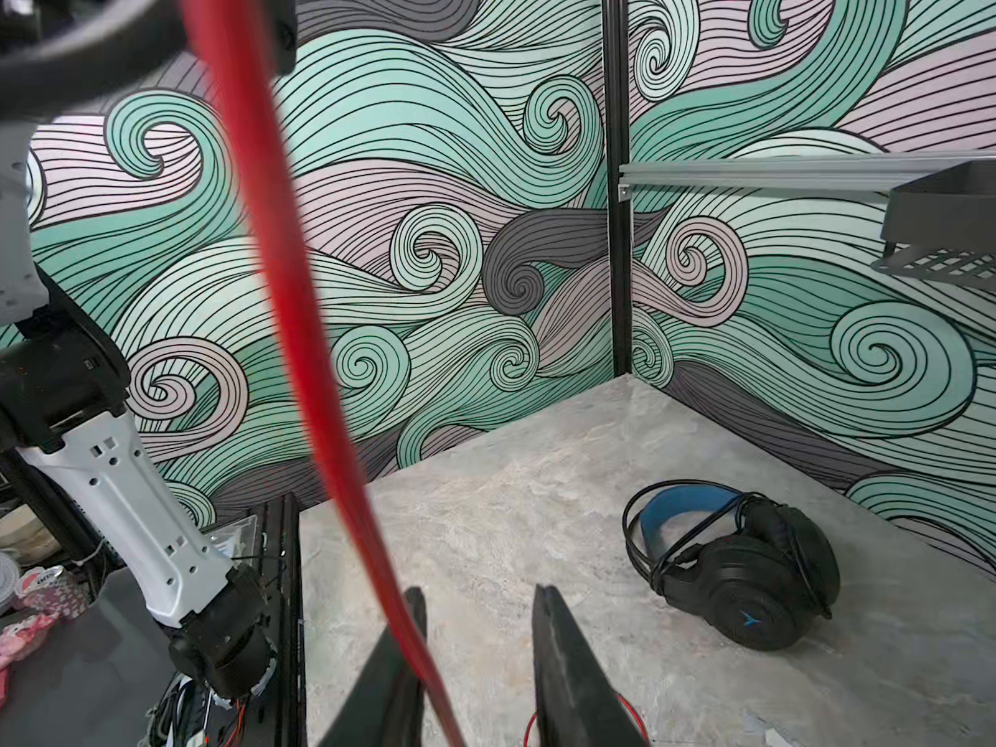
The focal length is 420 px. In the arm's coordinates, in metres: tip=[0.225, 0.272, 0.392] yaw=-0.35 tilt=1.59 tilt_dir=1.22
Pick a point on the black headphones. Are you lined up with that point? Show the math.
Black headphones: at (757, 582)
Spot straight below the gripper: below the picture
Offset right in the picture ≈ 0.230 m
Offset up in the picture ≈ 0.209 m
Picture right, in the arm's axes = (cos(yaw), sin(yaw)) = (cos(-0.35), sin(-0.35)) = (0.939, -0.343)
Picture up, in the arm's axes = (-sin(yaw), cos(yaw)) = (0.343, 0.939)
Move = offset right × picture right + offset up × picture up = 0.230 × (0.939, -0.343) + 0.209 × (0.343, 0.939) = (0.288, 0.117) m
Target = tip + move = (0.225, 0.272) + (0.288, 0.117) = (0.513, 0.389) m
Length of the move = √(0.288² + 0.117²) = 0.311 m
Lined up (within 0.02 m)? 0.311 ≥ 0.02, so no
